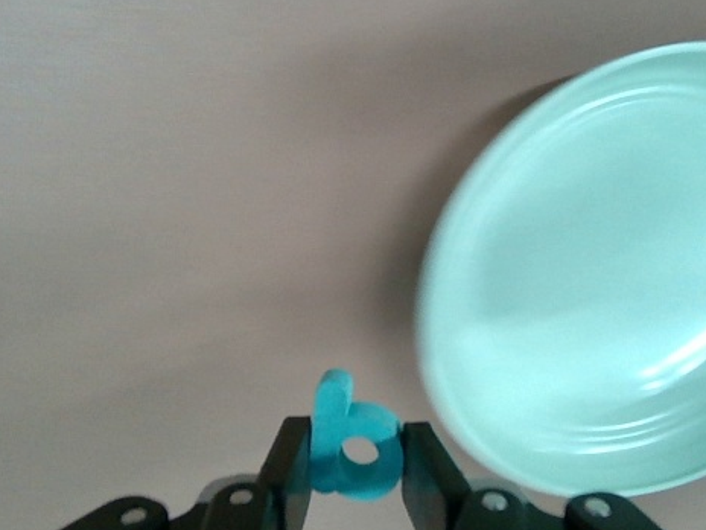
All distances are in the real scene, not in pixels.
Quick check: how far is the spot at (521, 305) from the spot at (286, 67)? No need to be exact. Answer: ~13 cm
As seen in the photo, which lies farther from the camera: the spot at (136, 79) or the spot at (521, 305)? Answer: The spot at (521, 305)
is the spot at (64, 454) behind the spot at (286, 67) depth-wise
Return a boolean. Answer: True
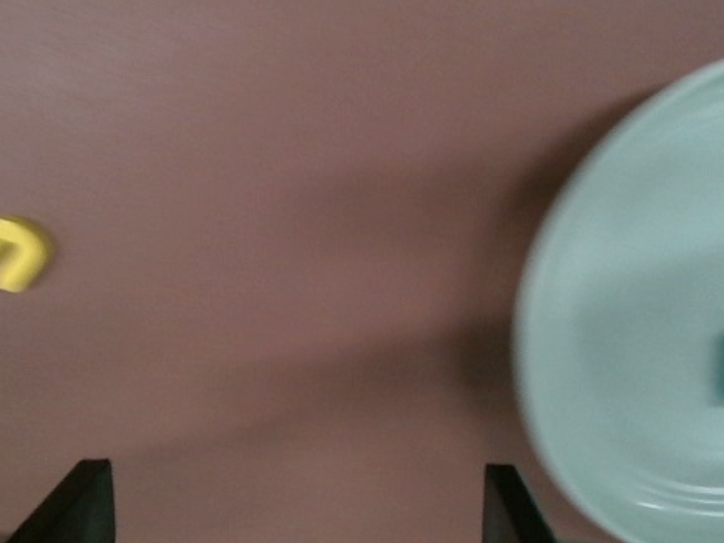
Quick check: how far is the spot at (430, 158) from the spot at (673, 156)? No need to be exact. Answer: ~9 cm
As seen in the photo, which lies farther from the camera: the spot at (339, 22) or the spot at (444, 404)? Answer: The spot at (444, 404)
